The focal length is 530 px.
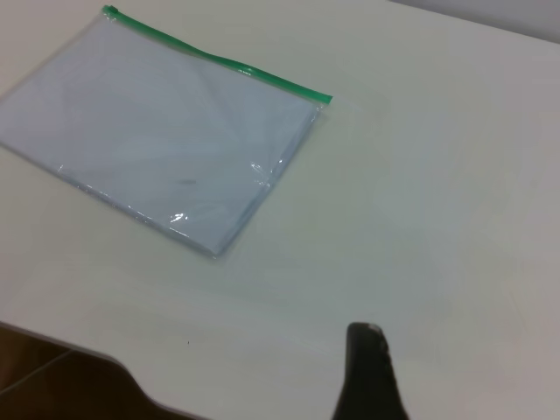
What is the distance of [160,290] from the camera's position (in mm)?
485

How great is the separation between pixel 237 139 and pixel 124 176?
12.5 cm

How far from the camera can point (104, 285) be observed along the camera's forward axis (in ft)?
1.590

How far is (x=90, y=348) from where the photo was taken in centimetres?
45.5

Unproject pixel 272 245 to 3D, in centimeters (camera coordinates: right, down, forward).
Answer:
(-0.3, 3.0, 51.6)

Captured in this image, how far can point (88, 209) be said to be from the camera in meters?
0.524

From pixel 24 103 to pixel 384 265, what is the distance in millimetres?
422

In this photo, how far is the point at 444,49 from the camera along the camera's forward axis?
0.674 metres

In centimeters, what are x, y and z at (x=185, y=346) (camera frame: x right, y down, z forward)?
(-7.8, 11.4, 46.1)

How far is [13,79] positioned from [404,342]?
504mm

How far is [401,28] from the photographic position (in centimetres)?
68.9

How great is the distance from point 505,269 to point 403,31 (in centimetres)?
33.9

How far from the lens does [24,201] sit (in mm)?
524

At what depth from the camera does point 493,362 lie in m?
0.470

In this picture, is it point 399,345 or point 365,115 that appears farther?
point 365,115

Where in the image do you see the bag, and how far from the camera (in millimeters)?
(149, 131), 577 millimeters

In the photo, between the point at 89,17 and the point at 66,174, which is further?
the point at 89,17

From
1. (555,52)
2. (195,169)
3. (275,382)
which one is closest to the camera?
(275,382)
